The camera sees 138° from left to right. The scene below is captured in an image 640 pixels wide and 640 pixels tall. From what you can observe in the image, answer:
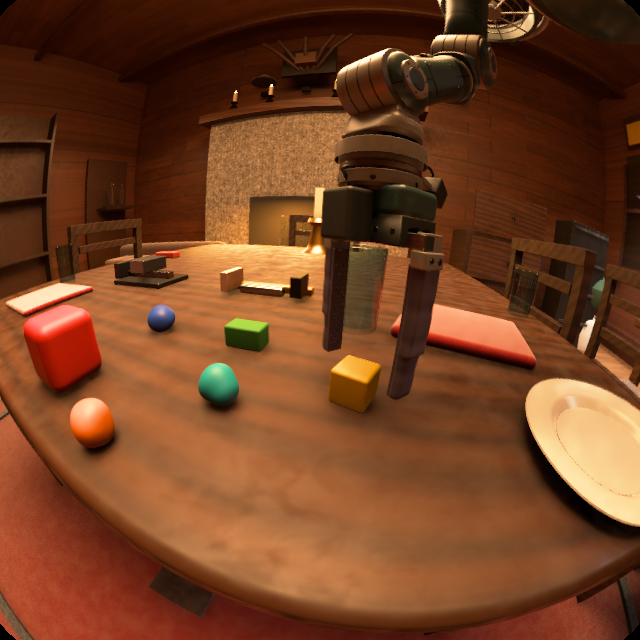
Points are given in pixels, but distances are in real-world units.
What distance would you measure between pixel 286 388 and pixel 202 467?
11.2cm

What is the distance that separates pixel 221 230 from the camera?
10.426 ft

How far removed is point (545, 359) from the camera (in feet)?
1.012

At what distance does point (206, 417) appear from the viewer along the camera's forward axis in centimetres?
19.1

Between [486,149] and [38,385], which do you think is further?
[486,149]

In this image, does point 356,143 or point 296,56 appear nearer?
point 356,143

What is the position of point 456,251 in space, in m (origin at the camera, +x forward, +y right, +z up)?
(2.535, 1.465, 0.735)

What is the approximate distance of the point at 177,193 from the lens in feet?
11.790

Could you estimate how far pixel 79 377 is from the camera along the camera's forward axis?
18.8cm

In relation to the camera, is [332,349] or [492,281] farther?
[492,281]

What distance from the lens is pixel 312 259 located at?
3.586 feet

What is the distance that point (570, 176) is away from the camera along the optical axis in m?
2.190

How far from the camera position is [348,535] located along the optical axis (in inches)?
4.30

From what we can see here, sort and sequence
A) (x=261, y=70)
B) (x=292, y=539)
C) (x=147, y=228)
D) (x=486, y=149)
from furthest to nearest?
(x=147, y=228) > (x=261, y=70) > (x=486, y=149) > (x=292, y=539)

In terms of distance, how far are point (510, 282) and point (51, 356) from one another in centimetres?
128.5

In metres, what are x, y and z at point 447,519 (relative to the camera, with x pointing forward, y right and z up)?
(0.113, 0.075, -0.117)

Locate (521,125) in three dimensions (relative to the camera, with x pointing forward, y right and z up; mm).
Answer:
(2180, 2749, 2654)

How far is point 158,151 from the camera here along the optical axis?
3398mm

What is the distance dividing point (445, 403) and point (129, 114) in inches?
232.52

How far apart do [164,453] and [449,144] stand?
3.804m

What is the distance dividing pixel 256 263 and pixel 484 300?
2.488ft

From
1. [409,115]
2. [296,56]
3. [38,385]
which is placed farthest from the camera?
[296,56]

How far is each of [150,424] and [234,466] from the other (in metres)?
0.083
